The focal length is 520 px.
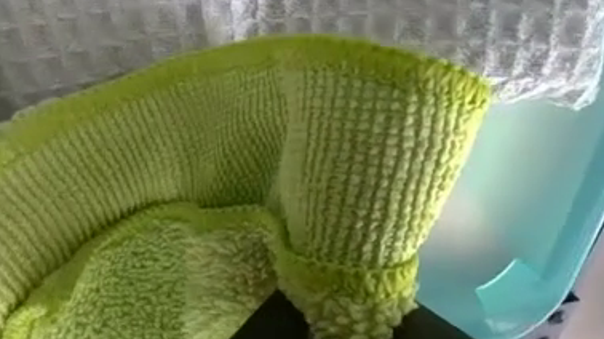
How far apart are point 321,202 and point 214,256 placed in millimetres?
31

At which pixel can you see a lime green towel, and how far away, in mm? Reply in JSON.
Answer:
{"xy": [135, 239], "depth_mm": 102}

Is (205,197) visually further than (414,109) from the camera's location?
Yes

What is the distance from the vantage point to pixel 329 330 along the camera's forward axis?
0.080 m

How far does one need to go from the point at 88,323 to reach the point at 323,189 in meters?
0.058

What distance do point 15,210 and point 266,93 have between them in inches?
2.06

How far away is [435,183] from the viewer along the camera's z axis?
3.24 inches

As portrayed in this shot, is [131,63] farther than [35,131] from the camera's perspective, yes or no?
Yes

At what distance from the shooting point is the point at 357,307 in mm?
80

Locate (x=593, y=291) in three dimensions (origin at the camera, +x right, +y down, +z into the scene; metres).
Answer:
(1.181, 0.497, 2.086)

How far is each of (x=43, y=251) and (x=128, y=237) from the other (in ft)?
0.056

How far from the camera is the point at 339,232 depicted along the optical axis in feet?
0.272

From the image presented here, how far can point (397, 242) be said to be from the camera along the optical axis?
0.083 meters

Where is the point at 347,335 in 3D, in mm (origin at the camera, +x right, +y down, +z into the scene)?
(7, 26, 79)

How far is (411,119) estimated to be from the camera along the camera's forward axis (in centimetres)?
8.0

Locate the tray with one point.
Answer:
(564, 207)

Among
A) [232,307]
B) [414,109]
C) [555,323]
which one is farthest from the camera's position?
[555,323]

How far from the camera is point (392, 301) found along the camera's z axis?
0.266 feet

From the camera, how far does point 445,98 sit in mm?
80
